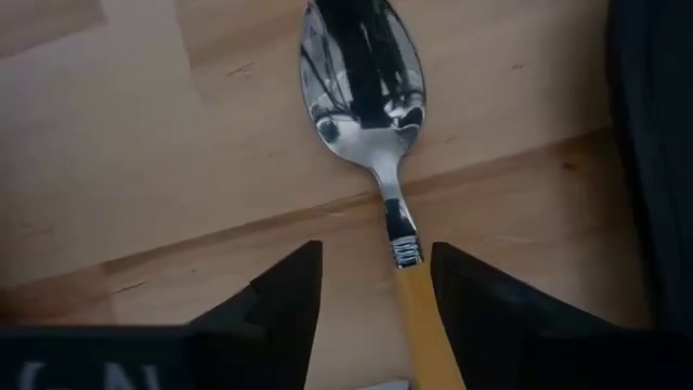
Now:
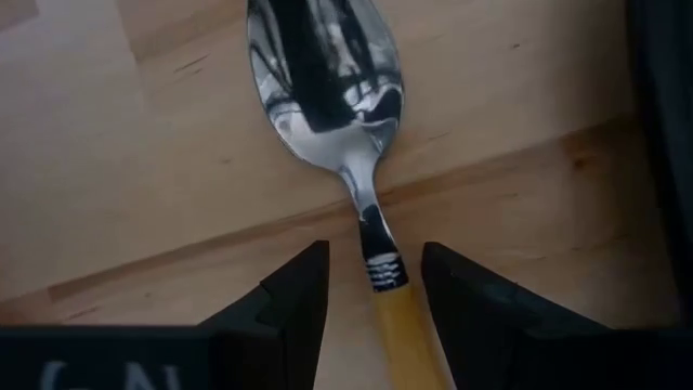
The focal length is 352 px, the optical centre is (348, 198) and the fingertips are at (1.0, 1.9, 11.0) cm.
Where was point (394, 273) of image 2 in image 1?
[414, 252]
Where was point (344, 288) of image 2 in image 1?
[371, 266]
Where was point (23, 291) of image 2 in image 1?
[76, 267]
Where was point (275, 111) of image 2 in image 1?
[317, 113]
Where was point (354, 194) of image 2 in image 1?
[381, 186]
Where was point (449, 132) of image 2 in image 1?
[462, 137]
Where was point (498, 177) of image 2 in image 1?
[501, 175]
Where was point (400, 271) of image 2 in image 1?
[418, 251]
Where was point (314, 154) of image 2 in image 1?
[348, 151]
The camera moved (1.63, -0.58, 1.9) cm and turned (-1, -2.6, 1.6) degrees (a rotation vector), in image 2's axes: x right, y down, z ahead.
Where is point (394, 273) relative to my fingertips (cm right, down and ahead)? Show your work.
In image 1: (414, 252)
Lens distortion: small
With the camera's turn undone = (414, 252) rotated by (1, 2.6, -1.6) degrees = (432, 244)
Shift in x = 432 - 394 = 38 px
Pixels from centre = 432 - 348 = 84 px
Depth = (focal length · move right - pixels from centre · move ahead) / shift = (352 · 1.63 - 84 · 1.9) / 38 = (573.76 - 159.6) / 38 = 414.16 / 38 = 10.9 cm
Right of the camera = (x - centre x) · depth / focal length = (394 - 348) · 10.9 / 352 = 1.4 cm
Down from the camera = (y - centre y) · depth / focal length = (273 - 198) · 10.9 / 352 = 2.3 cm
From the fingertips = (right, down, depth) - fingertips = (1.4, 2.3, 10.9) - (1.0, 1.9, 11.0) = (0.4, 0.4, -0.1) cm
Between the fingers? yes
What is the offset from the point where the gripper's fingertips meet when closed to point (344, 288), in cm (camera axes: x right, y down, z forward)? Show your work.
In image 1: (371, 266)
Lens distortion: small
With the camera's turn undone = (371, 266) rotated by (1, 2.6, -1.6) degrees = (389, 259)
Shift in x = 389 - 344 = 45 px
Pixels from centre = 389 - 348 = 41 px
Depth = (focal length · move right - pixels from centre · move ahead) / shift = (352 · 1.63 - 41 · 1.9) / 45 = (573.76 - 77.9) / 45 = 495.86 / 45 = 11.0 cm
Right of the camera = (x - centre x) · depth / focal length = (344 - 348) · 11.0 / 352 = -0.1 cm
Down from the camera = (y - centre y) · depth / focal length = (288 - 198) · 11.0 / 352 = 2.8 cm
From the fingertips = (right, down, depth) - fingertips = (-0.1, 2.8, 11.0) - (1.0, 1.9, 11.0) = (-1.1, 0.9, 0.0) cm
Between the fingers? yes
